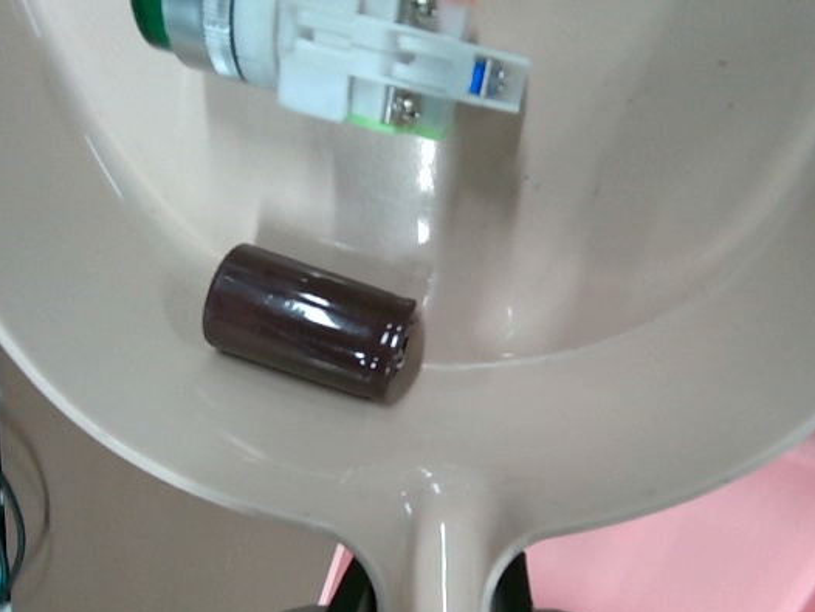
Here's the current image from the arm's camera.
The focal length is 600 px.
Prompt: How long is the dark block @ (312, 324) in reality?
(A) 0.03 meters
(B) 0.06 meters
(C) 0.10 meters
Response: (B)

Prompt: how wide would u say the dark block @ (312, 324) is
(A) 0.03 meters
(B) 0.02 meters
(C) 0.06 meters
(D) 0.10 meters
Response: (A)

